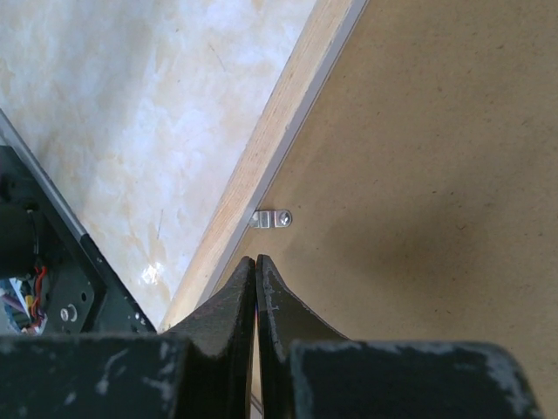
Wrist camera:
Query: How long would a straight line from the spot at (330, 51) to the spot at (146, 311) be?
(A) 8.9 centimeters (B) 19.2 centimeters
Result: B
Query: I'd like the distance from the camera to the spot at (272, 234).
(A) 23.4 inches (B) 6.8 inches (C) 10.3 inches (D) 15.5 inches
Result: B
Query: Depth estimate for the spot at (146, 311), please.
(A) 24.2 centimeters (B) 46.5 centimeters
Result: A
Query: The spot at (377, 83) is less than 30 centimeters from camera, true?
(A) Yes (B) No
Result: A
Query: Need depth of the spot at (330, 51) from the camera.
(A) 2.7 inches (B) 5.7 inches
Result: B
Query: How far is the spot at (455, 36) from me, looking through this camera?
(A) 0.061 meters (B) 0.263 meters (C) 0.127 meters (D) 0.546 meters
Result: C
